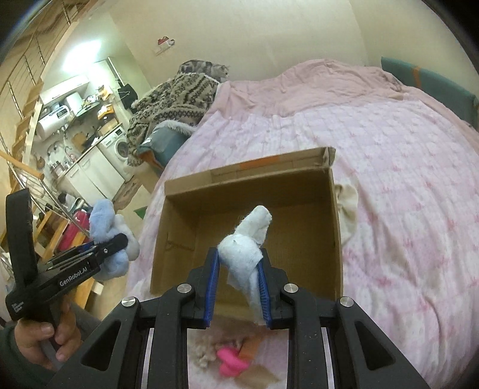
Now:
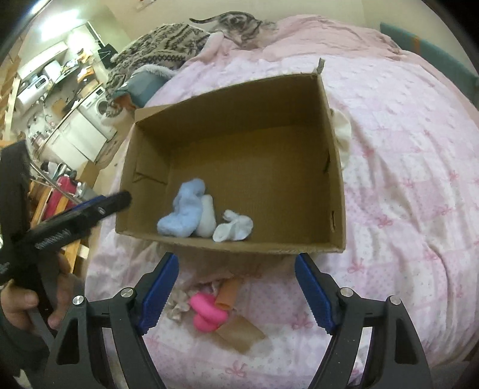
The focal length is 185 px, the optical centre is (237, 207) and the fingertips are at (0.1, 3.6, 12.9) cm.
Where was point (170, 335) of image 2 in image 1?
[196, 378]
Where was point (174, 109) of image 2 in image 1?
[202, 189]
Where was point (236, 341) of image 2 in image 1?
[254, 384]
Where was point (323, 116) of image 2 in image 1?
[331, 202]
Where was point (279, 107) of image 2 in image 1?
[295, 192]
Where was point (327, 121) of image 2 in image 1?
[334, 206]
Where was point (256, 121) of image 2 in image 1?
[275, 201]
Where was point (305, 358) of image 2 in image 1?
out of view
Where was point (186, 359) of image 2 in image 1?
out of view
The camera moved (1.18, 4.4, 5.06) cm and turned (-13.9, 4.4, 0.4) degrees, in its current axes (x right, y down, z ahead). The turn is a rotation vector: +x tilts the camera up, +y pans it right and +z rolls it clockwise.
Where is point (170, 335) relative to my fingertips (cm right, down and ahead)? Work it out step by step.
Same point in image 1: (196, 378)
Lens distortion: too large to triangulate
Depth by eye ~ 20.3 cm
Right of the camera ~ -9.6 cm
Down from the camera ~ 18.3 cm
Offset = (right, down, depth) - fingertips = (-9.6, 18.3, 20.3) - (0.1, 3.6, 12.9) = (-9.7, 14.7, 7.4) cm
Between the fingers? no
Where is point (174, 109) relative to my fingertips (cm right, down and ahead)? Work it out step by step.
Same point in image 1: (202, 189)
Lens distortion: too large to triangulate
Depth by eye ~ 22.7 cm
Right of the camera ~ -9.2 cm
Down from the camera ~ -14.2 cm
Offset = (right, down, depth) - fingertips = (-9.2, -14.2, 22.7) - (0.1, 3.6, 12.9) = (-9.3, -17.8, 9.8) cm
Between the fingers? no
